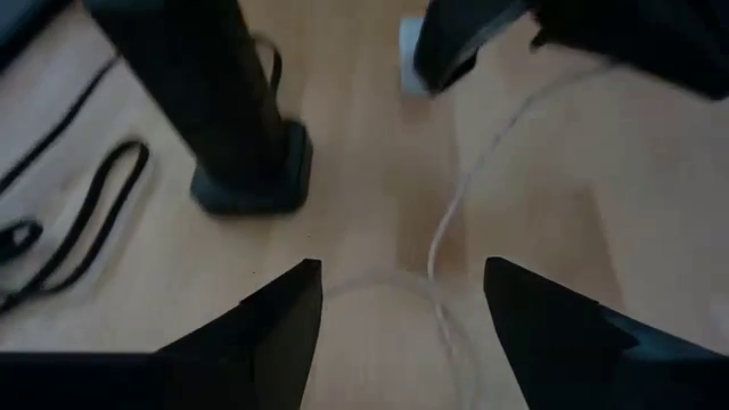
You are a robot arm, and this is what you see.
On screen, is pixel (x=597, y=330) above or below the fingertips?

Pixel (x=597, y=330) appears below the fingertips in the camera image.

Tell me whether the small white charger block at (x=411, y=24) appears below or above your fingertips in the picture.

The small white charger block at (x=411, y=24) appears above the fingertips in the picture.

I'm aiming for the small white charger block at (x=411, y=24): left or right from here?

Should be right.

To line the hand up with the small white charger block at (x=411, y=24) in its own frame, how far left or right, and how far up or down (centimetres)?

You'd move 2.7 cm to the right and 9.7 cm up.

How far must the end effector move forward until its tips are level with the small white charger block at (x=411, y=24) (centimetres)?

About 25.6 cm, forward only.

